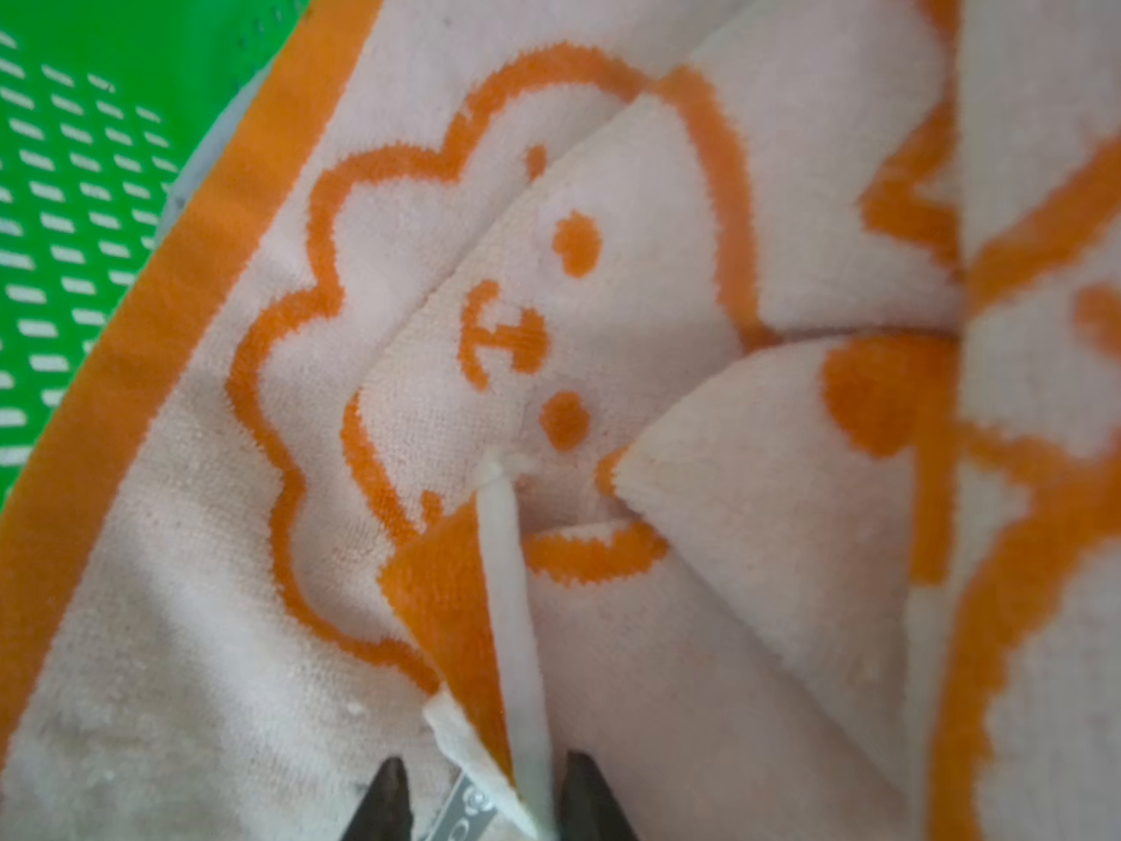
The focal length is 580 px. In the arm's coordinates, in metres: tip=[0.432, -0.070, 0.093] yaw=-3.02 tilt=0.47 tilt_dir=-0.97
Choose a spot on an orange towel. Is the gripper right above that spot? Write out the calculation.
Orange towel: at (211, 536)
Spot straight below the gripper: (490, 758)
Error right in the image ~ -0.055 m
Error up in the image ~ 0.035 m
Image right, in the arm's axes = (cos(yaw), sin(yaw)) = (cos(-3.02), sin(-3.02)) = (-0.993, -0.121)
Image up, in the arm's axes = (-sin(yaw), cos(yaw)) = (0.121, -0.993)
Move = error right * image right + error up * image up = -0.055 * (-0.993, -0.121) + 0.035 * (0.121, -0.993) = (0.059, -0.028) m
Goal = tip + move = (0.432, -0.070) + (0.059, -0.028) = (0.491, -0.098) m
Distance to move = sqrt(0.059**2 + (-0.028)**2) = 0.065 m
Lined up (within 0.02 m)? 0.065 >= 0.02, so no
